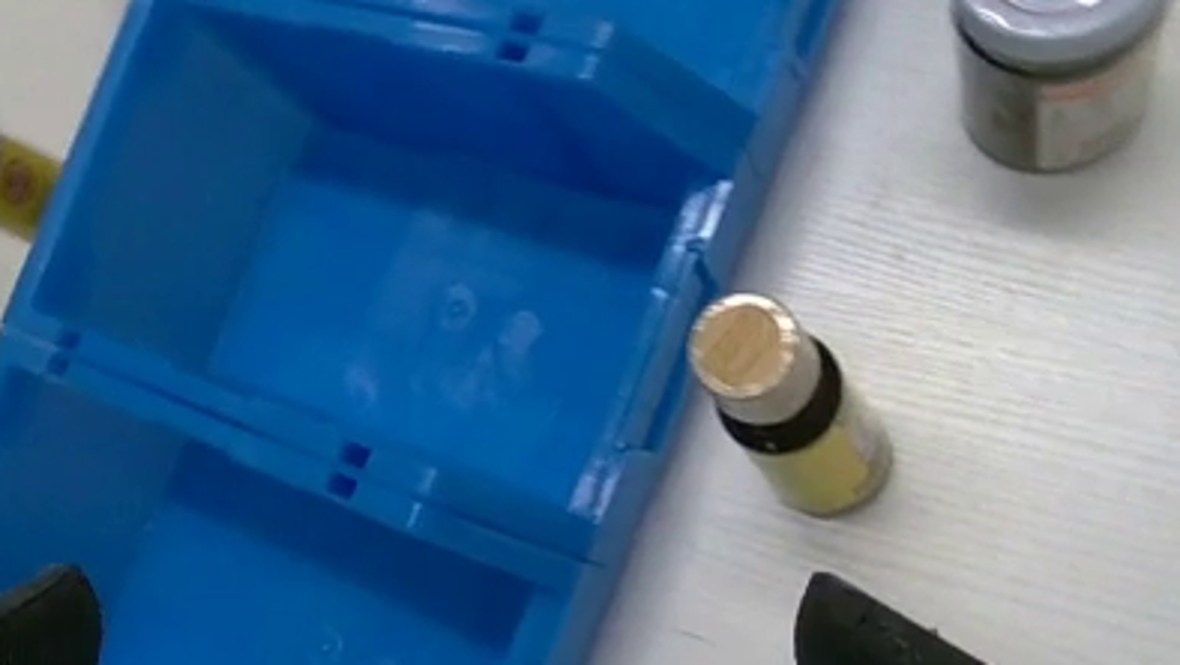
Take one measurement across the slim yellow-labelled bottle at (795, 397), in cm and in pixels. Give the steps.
Actual size ≈ 3.3 cm
Opposite edges: (740, 442), (836, 366)
Apparent size = √((836 − 740)² + (442 − 366)²) = 122 px
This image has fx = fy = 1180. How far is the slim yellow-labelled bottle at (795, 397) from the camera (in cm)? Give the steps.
Distance from the camera = focal length × actual size ÷ apparent size = 1180 × 3.3 ÷ 122 = 31.9 cm
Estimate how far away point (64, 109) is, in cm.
61.7
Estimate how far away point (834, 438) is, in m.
0.337
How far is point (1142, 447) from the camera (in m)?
0.386
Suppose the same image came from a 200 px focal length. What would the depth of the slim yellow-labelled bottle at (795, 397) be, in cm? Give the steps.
Distance from the camera = focal length × actual size ÷ apparent size = 200 × 3.3 ÷ 122 = 5.4 cm
